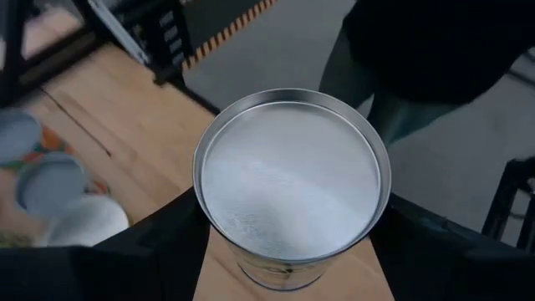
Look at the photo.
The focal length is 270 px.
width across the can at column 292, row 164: 2.6 inches
